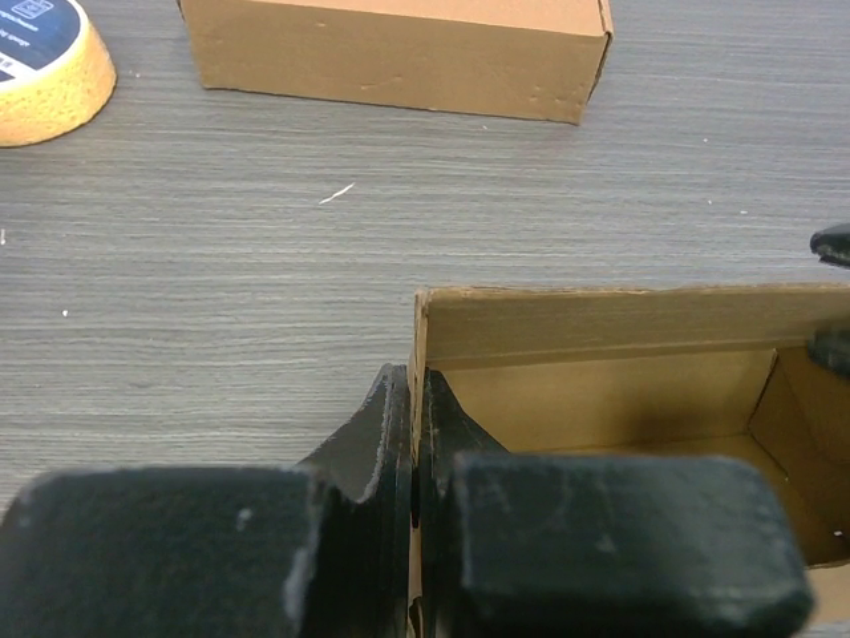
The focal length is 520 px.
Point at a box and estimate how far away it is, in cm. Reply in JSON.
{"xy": [526, 59], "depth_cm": 32.1}
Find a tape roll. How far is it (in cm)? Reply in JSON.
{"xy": [57, 72], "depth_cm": 30.0}
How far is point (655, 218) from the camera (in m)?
0.322
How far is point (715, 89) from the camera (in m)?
0.387
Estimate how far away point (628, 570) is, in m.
0.030
